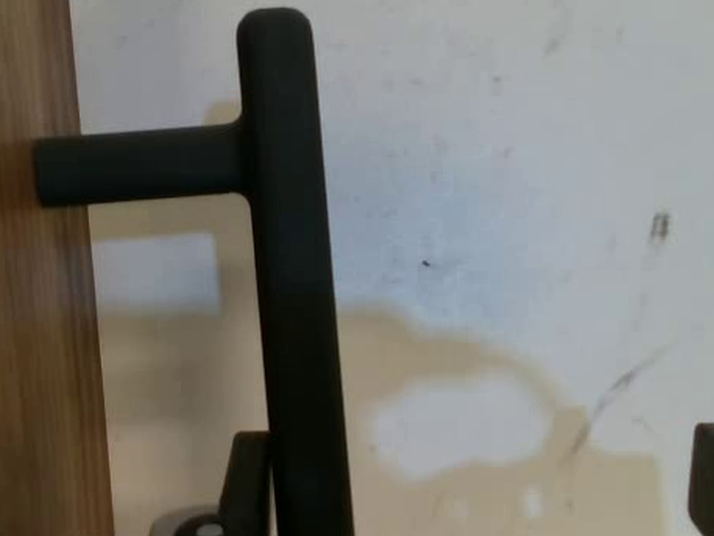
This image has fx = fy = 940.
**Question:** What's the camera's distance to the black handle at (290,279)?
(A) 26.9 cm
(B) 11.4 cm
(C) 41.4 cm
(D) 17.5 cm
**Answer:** (D)

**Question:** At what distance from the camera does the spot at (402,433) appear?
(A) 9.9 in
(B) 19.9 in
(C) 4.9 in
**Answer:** (A)

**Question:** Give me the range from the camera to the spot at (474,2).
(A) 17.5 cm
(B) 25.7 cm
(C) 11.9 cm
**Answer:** (B)

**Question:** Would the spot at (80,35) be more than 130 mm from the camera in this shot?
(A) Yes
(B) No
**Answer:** (A)

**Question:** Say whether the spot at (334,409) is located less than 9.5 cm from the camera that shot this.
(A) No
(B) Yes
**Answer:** (A)

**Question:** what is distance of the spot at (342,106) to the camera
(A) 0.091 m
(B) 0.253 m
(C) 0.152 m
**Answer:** (B)

